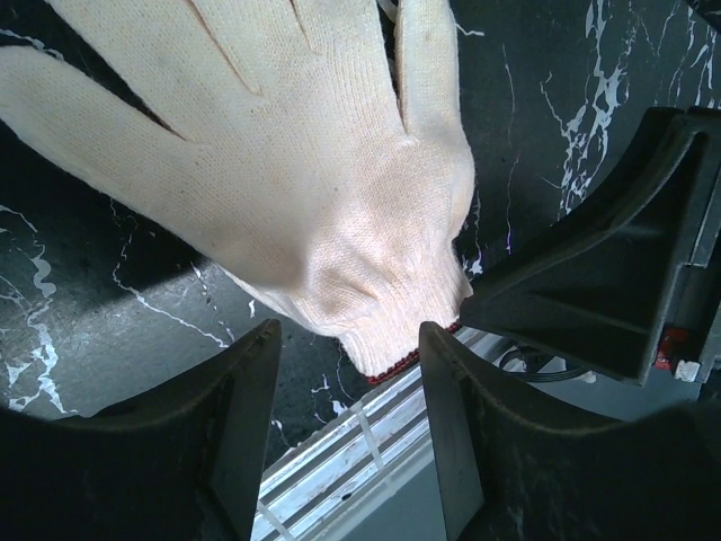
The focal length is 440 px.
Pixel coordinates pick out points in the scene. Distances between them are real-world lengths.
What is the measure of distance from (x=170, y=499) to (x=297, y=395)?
16.0 centimetres

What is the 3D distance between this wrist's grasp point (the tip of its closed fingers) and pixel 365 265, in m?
0.043

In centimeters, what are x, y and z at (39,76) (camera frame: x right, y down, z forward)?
(-8.1, -5.1, 11.3)

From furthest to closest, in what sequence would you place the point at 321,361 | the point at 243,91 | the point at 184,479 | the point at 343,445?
the point at 343,445 → the point at 321,361 → the point at 243,91 → the point at 184,479

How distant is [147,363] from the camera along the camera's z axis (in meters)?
0.170

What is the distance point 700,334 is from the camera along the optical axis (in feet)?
0.542

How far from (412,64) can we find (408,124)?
2.3 centimetres

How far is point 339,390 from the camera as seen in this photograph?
236 mm

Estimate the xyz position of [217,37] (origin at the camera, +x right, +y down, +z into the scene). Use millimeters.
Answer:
(-41, -72, 133)

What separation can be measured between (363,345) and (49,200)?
133 millimetres

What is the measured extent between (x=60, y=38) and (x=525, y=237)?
0.254 meters

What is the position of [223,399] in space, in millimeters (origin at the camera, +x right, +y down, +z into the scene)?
(-25, 24, 85)

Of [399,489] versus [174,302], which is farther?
[399,489]

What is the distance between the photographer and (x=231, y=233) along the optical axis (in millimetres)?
149

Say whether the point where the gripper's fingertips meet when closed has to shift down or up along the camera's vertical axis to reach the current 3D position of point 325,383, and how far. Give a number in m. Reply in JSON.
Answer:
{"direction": "down", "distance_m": 0.038}

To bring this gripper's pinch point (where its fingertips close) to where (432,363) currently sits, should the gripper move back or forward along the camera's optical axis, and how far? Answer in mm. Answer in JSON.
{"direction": "back", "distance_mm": 27}

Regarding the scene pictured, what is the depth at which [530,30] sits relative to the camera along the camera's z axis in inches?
8.66

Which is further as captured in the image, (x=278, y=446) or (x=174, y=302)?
(x=278, y=446)

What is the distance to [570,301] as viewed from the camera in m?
0.185

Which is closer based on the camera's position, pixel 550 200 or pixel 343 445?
pixel 343 445

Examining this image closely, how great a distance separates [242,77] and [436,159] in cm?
8.5

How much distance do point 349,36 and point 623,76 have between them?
8.73 inches

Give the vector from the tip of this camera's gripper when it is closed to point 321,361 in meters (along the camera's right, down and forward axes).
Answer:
(-0.014, 0.025, 0.072)

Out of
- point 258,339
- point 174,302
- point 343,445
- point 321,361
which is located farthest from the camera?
point 343,445

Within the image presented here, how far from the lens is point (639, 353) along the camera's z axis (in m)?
0.172

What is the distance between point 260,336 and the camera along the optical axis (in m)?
0.123

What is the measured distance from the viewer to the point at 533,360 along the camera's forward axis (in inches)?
13.19
